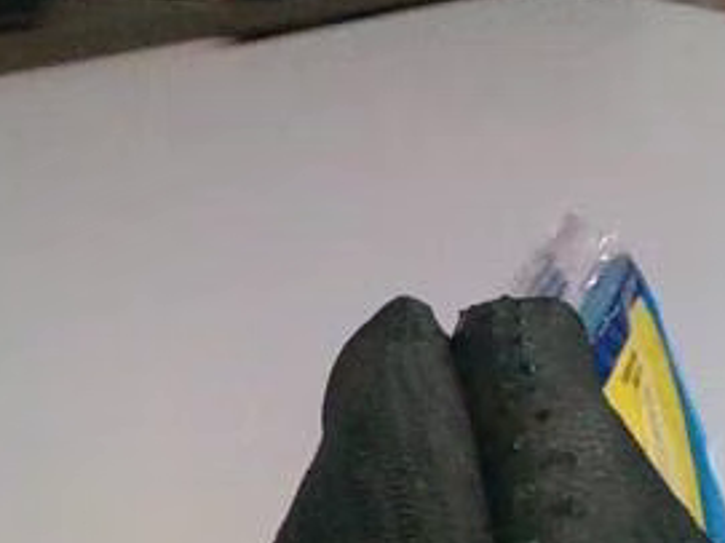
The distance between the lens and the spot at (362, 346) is 9.2 centimetres.
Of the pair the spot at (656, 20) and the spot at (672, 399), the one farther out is the spot at (656, 20).
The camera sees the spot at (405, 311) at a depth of 10.1 centimetres.
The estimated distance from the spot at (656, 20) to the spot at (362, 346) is 94.2 centimetres.
